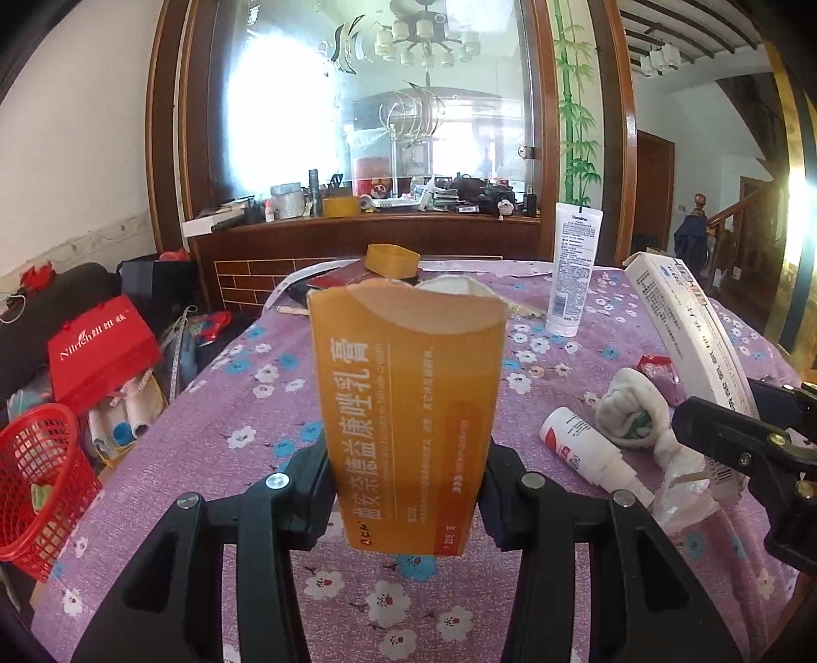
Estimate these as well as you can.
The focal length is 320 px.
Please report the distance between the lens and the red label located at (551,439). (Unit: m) Its depth is about 0.195 m.
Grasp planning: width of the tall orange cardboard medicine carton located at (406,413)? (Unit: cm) My estimate is 4.5 cm.
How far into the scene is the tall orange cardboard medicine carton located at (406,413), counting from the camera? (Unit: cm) It's 7.5 cm away.
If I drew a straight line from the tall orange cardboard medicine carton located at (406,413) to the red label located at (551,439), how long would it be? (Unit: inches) Best guess: 6.5 in.
